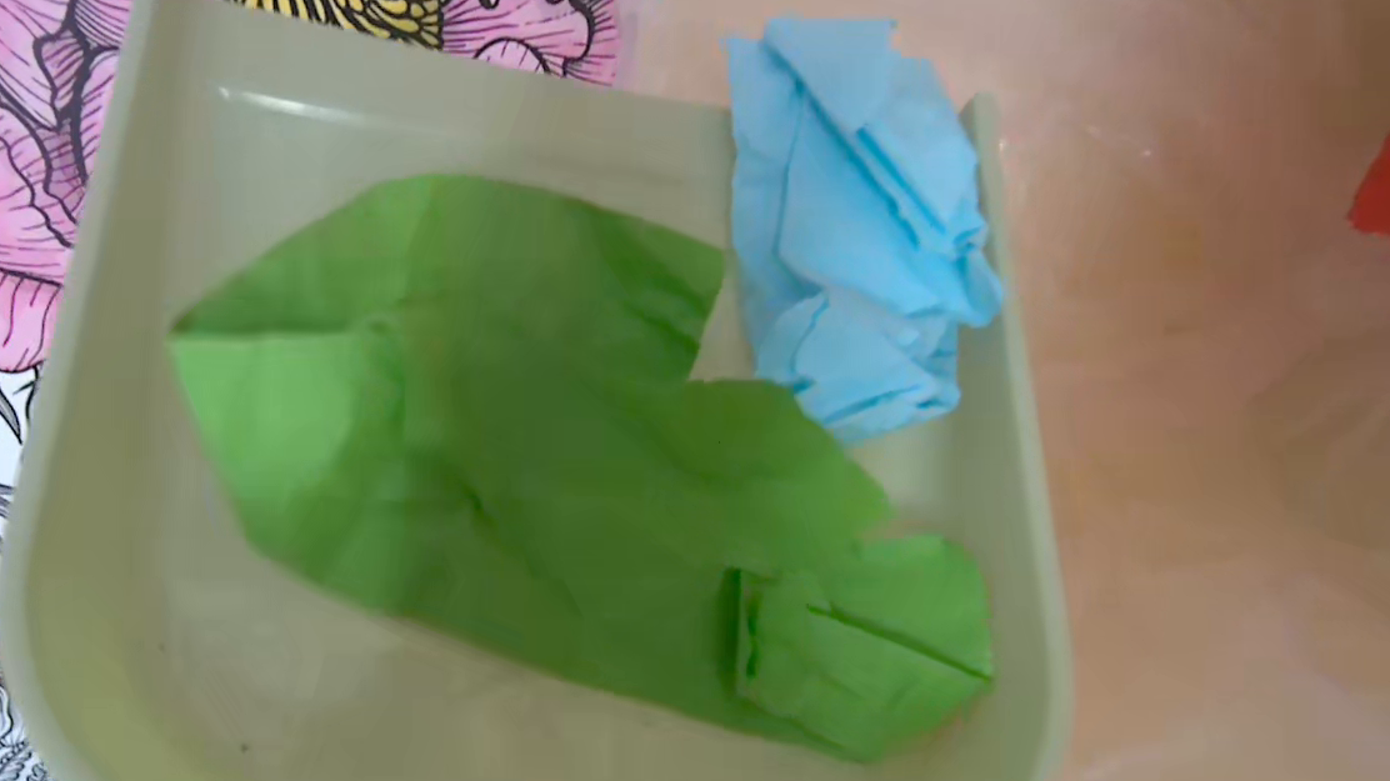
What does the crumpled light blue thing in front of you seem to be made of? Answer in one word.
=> Paper
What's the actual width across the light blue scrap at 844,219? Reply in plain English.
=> The real width of the light blue scrap at 844,219 is roughly 3.6 centimetres.
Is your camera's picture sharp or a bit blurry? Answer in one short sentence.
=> The picture is a bit soft and blurry.
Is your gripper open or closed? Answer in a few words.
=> Can't tell; gripper not visible.
